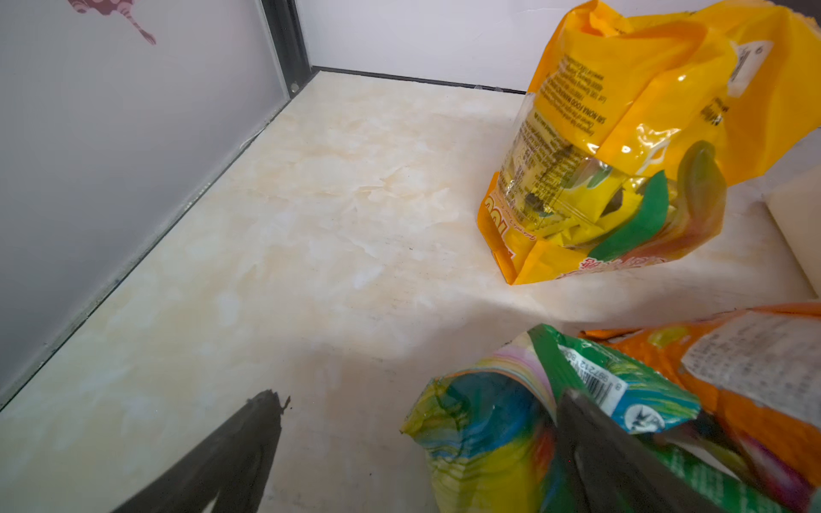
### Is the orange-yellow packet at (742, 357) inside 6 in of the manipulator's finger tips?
yes

